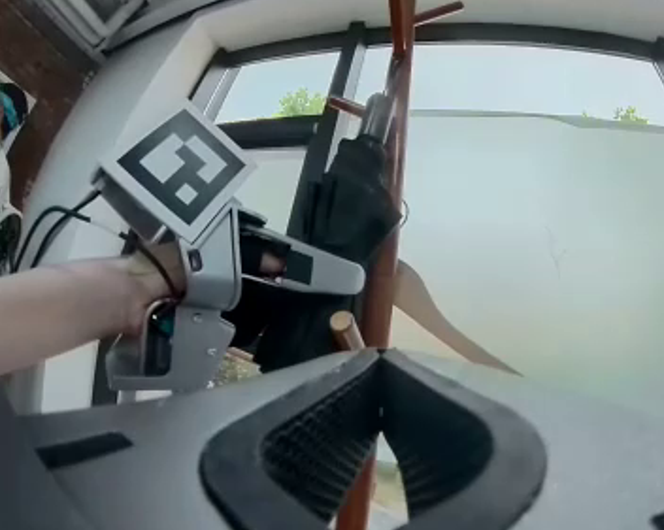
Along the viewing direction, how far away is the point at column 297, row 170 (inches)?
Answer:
Approximately 45.9 inches
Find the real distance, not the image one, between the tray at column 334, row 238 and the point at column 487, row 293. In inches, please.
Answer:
I can't find the tray in this picture.
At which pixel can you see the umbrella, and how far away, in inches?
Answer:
column 351, row 197, 8.9 inches
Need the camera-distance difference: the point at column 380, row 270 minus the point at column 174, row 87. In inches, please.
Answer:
Approximately -39.6 inches
